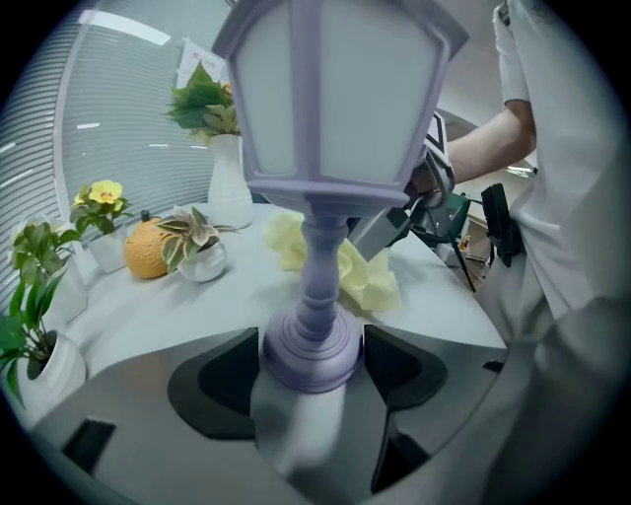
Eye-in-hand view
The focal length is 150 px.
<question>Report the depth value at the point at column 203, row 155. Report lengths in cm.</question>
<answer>67.1cm.</answer>
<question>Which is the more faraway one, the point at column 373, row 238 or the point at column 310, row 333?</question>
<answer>The point at column 373, row 238.</answer>
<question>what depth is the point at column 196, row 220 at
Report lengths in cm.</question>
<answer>13.5cm.</answer>
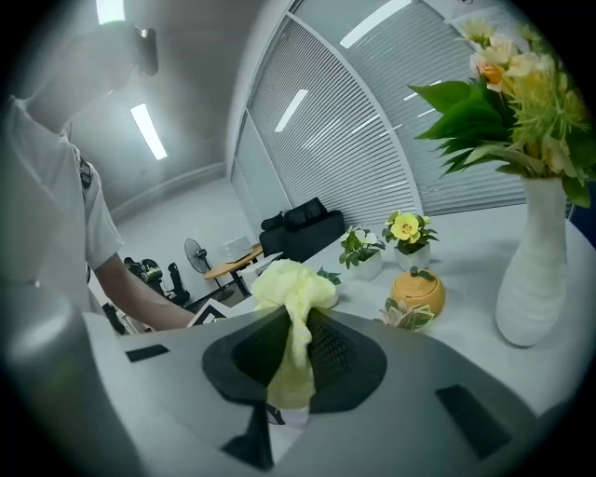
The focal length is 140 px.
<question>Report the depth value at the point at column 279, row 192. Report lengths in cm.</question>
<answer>154.6cm.</answer>
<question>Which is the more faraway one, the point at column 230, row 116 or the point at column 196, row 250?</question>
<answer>The point at column 196, row 250.</answer>
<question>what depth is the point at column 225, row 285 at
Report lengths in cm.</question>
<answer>307.4cm.</answer>
